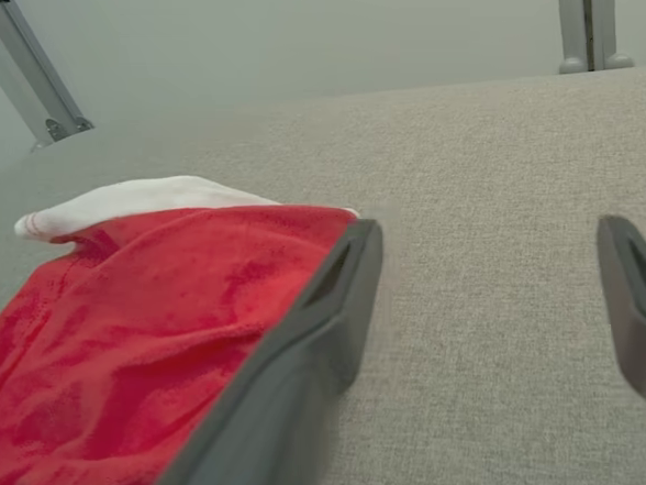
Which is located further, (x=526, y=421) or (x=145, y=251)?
(x=145, y=251)

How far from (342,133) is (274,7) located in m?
0.555

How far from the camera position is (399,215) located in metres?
0.320

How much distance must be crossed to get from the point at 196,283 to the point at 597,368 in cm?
16.4

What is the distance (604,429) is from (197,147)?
1.356 feet

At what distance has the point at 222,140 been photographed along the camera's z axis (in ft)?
1.659

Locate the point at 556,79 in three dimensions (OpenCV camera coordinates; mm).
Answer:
(197, -139, 427)

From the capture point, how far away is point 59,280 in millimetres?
297

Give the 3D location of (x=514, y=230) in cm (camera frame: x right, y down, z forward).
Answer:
(9.9, -0.5, 27.4)

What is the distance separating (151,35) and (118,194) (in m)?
0.872

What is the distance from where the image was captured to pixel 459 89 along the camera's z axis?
0.468 meters

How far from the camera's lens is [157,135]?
0.572m

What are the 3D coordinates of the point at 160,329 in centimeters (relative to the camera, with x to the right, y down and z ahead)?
(-6.2, 3.4, 24.4)

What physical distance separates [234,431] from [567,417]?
0.163 meters

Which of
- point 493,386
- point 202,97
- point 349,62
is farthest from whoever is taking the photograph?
point 202,97

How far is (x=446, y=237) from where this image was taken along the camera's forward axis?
289mm

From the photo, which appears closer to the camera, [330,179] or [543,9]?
[330,179]

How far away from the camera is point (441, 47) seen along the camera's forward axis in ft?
2.703

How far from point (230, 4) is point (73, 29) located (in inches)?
13.44

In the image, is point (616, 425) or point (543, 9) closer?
point (616, 425)

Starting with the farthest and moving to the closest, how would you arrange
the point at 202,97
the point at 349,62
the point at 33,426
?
1. the point at 202,97
2. the point at 349,62
3. the point at 33,426

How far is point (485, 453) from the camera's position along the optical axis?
199 millimetres

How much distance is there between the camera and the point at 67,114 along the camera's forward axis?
1.232m
